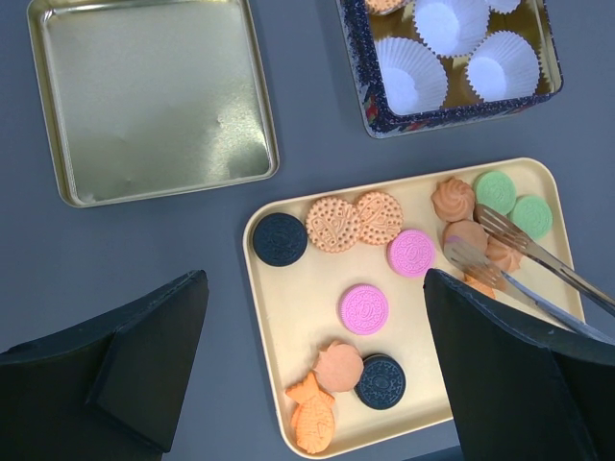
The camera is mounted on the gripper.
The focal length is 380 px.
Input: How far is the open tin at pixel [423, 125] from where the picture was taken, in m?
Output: 0.332 metres.
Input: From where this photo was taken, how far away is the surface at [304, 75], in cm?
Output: 34.1 centimetres.
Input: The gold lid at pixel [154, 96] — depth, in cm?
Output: 31.7 centimetres.
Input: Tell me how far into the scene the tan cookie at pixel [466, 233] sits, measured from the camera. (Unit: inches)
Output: 13.6 inches.
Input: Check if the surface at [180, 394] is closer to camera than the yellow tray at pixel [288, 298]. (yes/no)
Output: Yes.
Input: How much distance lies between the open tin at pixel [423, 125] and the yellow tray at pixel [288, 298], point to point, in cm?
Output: 19.3 centimetres.
